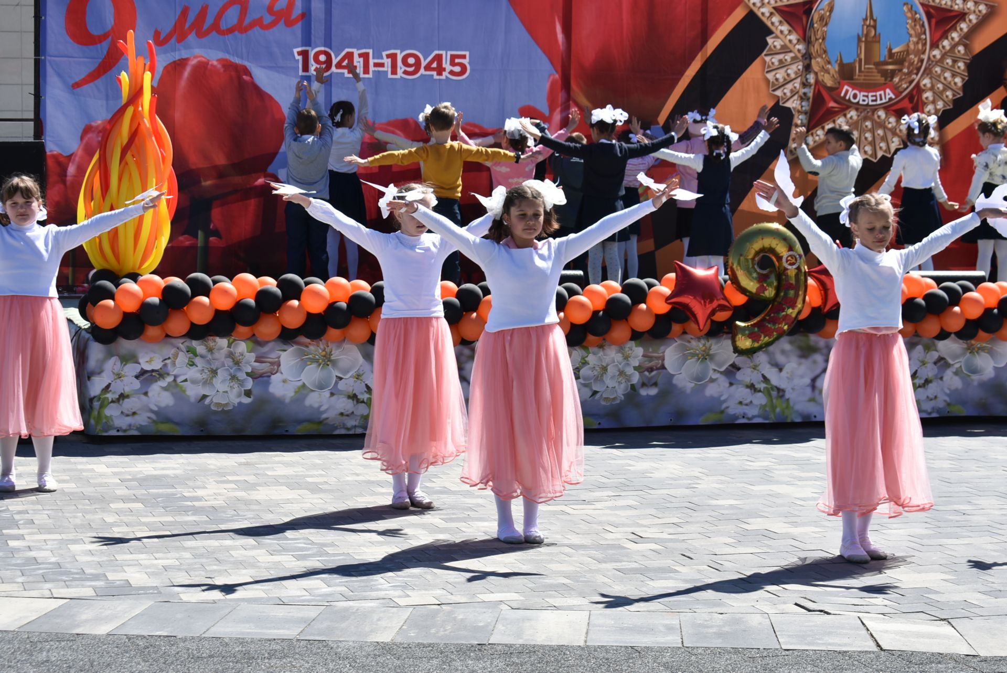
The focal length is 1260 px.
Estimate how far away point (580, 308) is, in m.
8.922
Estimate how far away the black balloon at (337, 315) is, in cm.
857.0
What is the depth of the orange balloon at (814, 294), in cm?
932.8
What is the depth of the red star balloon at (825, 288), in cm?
933.6
